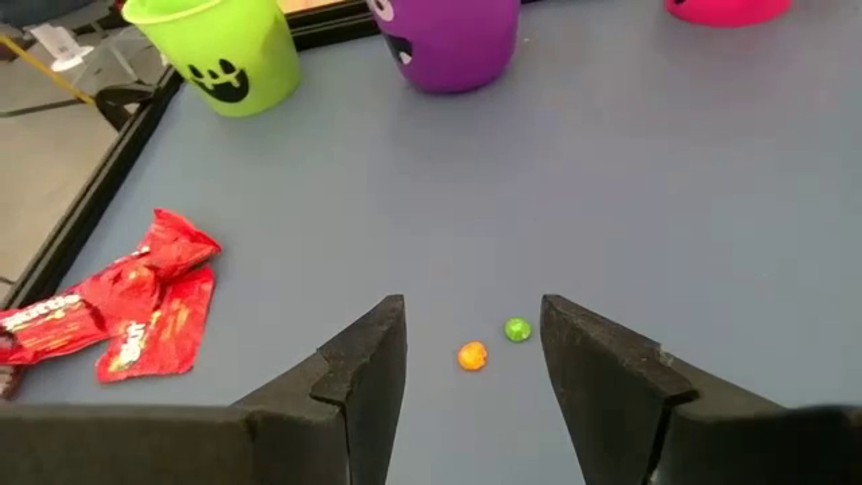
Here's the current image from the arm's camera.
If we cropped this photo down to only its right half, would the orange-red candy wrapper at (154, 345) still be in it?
No
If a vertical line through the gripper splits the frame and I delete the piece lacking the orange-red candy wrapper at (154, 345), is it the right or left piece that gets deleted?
Right
